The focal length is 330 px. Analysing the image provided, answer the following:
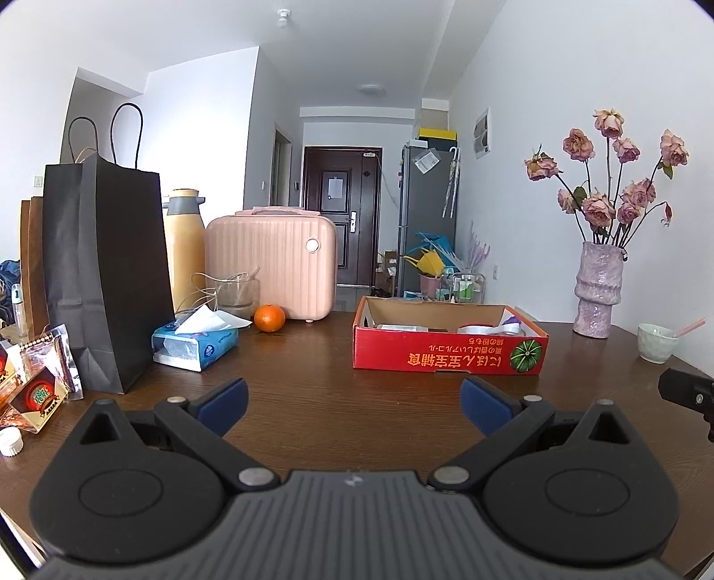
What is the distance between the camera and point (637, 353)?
0.582 m

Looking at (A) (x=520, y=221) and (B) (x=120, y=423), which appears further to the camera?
(A) (x=520, y=221)

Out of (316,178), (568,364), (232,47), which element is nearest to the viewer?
(568,364)

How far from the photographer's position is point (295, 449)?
32.0 cm

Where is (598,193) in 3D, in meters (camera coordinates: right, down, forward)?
(0.512, -0.219, 0.539)

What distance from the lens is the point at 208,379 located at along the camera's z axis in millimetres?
450

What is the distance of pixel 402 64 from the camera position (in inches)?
110.86

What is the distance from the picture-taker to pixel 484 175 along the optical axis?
7.463ft

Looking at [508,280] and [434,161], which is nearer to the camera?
[508,280]

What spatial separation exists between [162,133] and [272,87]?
127.7cm

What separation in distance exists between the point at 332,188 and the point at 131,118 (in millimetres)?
3061

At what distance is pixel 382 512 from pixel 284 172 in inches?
178.00

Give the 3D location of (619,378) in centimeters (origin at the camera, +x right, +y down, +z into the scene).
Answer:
(49.6, 15.1, 46.9)

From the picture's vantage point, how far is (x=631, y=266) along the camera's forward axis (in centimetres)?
76.1

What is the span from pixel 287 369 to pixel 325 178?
4725mm

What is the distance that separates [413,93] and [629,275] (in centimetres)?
375.9

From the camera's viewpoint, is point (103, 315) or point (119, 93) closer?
point (103, 315)

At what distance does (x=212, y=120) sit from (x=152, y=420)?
130.24 inches

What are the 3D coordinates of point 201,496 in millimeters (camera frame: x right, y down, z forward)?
(-29, 37, 49)

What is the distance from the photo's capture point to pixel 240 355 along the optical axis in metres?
0.551

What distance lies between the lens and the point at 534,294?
4.912 feet

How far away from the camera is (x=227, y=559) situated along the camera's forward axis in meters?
0.036

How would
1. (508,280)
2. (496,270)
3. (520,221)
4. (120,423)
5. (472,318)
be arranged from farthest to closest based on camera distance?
(496,270)
(508,280)
(520,221)
(472,318)
(120,423)
